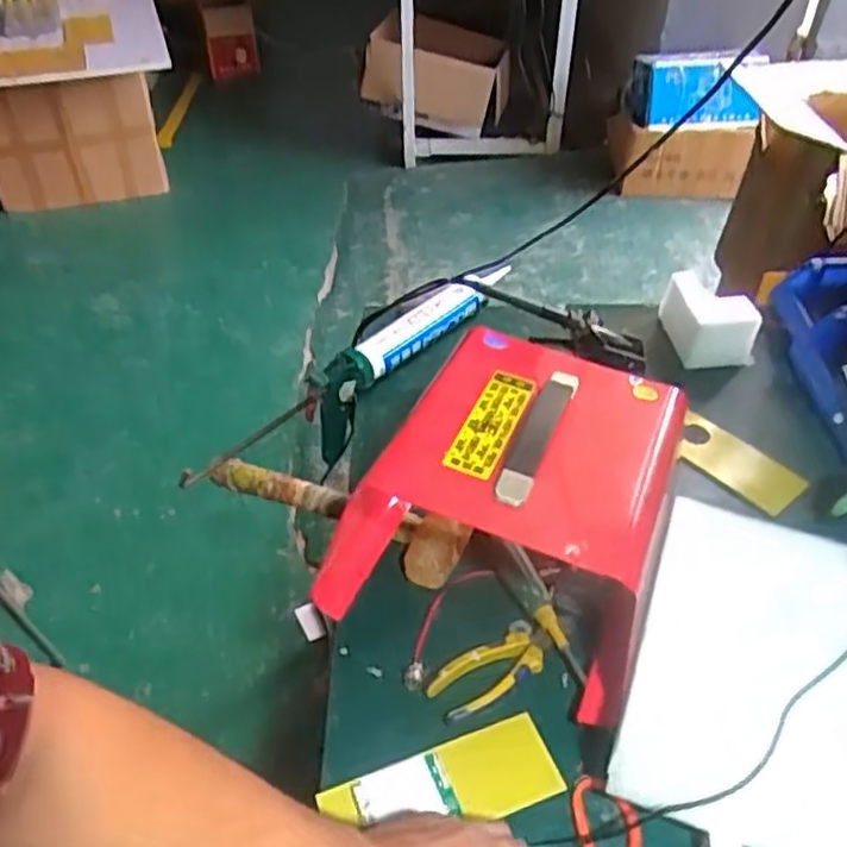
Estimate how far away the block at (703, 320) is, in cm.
106.1
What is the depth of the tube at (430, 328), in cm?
106.2
